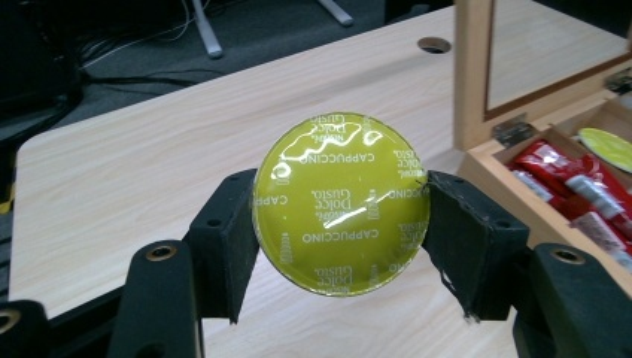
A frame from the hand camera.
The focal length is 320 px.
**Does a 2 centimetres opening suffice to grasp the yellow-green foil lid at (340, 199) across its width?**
no

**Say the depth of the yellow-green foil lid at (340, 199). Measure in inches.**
3.3

